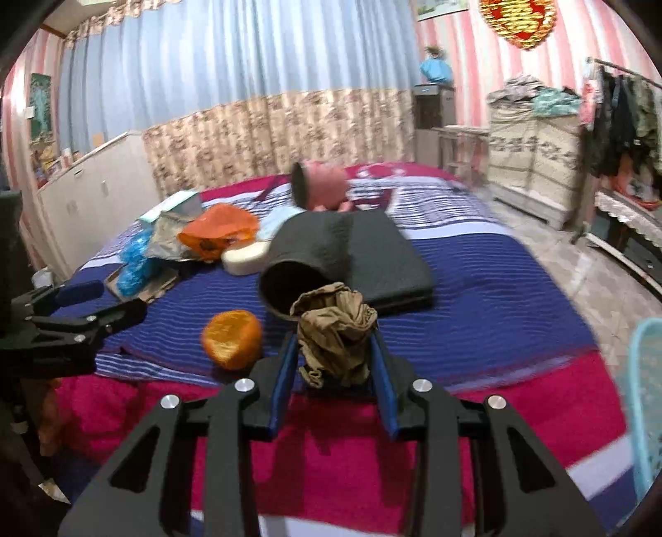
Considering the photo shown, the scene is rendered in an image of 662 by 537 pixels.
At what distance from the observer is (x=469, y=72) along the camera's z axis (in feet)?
5.568

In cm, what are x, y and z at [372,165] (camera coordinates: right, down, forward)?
(8.0, -20.6, 46.0)

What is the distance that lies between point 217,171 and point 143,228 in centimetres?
204.6

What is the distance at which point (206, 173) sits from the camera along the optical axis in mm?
2024

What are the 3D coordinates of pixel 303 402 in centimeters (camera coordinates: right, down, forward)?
(-1.5, 7.0, 12.1)

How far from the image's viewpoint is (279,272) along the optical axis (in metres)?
0.154

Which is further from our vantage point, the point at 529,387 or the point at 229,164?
the point at 229,164

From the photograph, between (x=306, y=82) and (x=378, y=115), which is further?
(x=378, y=115)

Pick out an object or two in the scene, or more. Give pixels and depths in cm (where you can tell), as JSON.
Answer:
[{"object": "crumpled brown wad", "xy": [335, 331], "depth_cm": 10.1}, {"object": "blue basket", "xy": [648, 397]}]

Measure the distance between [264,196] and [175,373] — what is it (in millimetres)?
336

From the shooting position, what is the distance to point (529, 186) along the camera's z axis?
53.41 inches

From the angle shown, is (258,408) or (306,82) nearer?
(258,408)

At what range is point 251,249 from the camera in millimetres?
256

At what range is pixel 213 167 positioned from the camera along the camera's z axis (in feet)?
6.635

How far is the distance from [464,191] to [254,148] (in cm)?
221.1

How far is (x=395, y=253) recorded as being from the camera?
8.49 inches

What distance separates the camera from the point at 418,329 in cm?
16.4

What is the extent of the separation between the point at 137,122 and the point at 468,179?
310.4cm
